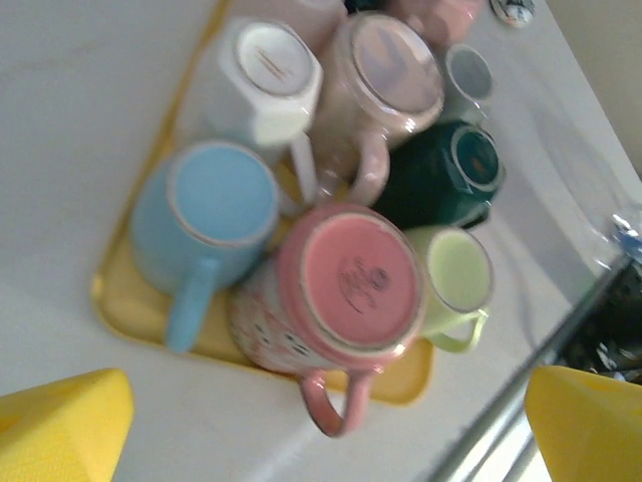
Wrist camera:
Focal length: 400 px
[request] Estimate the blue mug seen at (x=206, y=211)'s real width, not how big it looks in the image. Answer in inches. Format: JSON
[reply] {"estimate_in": 2.7}
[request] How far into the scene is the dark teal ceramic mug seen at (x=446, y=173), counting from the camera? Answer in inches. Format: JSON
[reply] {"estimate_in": 10.4}
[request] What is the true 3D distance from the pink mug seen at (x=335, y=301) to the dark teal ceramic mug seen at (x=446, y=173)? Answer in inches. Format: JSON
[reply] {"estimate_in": 5.1}
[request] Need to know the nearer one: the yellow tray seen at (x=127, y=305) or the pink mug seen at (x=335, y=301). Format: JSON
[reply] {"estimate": "pink mug"}
